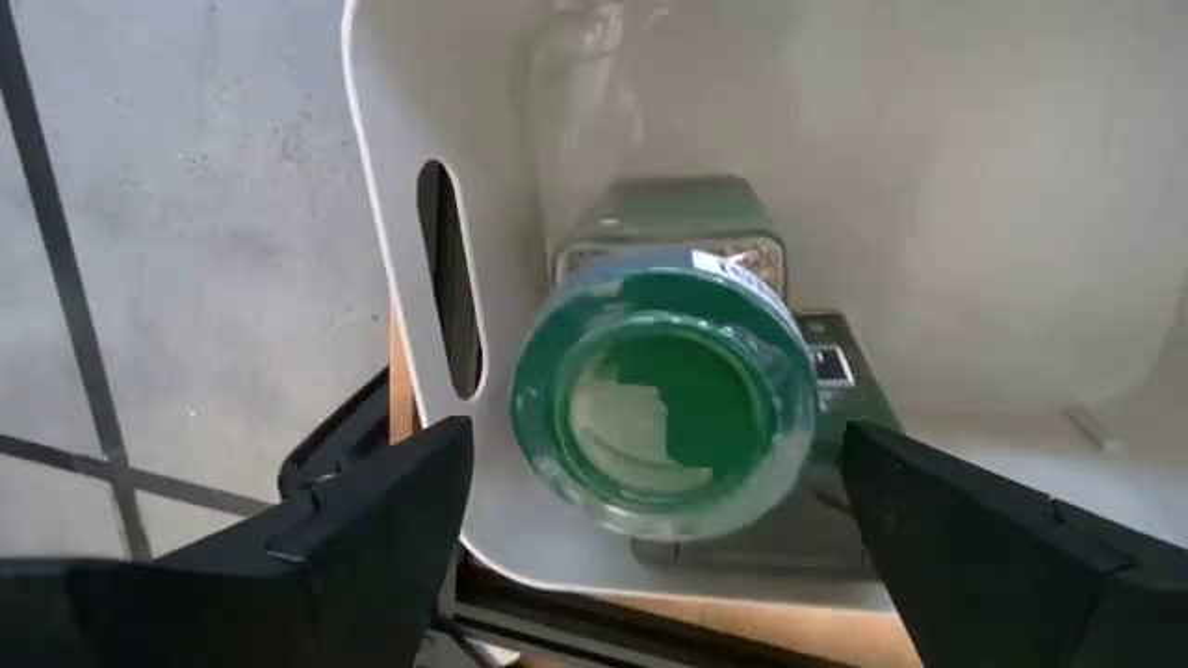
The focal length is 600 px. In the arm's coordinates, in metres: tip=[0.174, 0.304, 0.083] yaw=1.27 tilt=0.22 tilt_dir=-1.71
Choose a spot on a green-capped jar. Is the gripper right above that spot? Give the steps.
Green-capped jar: at (663, 409)
Going straight down, the gripper lands at: (655, 444)
Gap right in the image ≈ 0.004 m
Gap up in the image ≈ 0.018 m
Image right, in the arm's axes = (cos(yaw), sin(yaw)) = (cos(1.27), sin(1.27)) = (0.296, 0.955)
Image up, in the arm's axes = (-sin(yaw), cos(yaw)) = (-0.955, 0.296)
Move = gap right · image right + gap up · image up = 0.004 · (0.296, 0.955) + 0.018 · (-0.955, 0.296) = (-0.016, 0.009) m
New position = tip + move = (0.174, 0.304) + (-0.016, 0.009) = (0.158, 0.313) m
Distance to move = √((-0.016)² + 0.009²) = 0.018 m
Lined up (within 0.02 m)? 0.018 < 0.02, so yes
